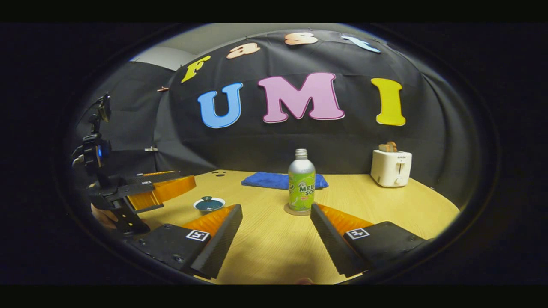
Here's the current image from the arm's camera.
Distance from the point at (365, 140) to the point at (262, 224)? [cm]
60.0 cm.
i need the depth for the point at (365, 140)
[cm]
53.8 cm.
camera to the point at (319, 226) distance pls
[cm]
11.6 cm.
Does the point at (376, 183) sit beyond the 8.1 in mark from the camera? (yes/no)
Yes.
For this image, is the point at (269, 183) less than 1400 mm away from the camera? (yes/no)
Yes.
